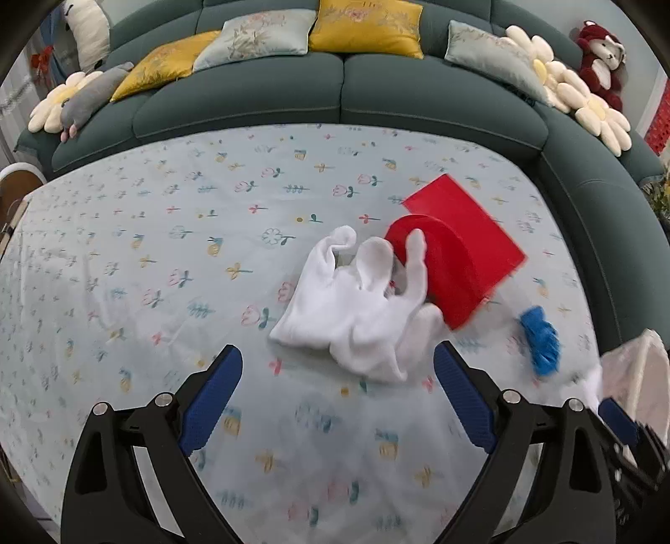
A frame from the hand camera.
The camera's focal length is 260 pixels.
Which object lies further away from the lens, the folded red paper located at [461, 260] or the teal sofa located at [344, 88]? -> The teal sofa, by depth.
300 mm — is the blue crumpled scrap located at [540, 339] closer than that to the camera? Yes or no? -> Yes
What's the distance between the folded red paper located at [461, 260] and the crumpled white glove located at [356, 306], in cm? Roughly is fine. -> My estimate is 7 cm.
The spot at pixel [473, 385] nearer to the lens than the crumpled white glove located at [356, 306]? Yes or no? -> Yes
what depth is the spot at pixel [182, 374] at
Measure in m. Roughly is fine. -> Maybe 0.14 m.
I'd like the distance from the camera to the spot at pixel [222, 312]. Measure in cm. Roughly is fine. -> It's 17 cm away.
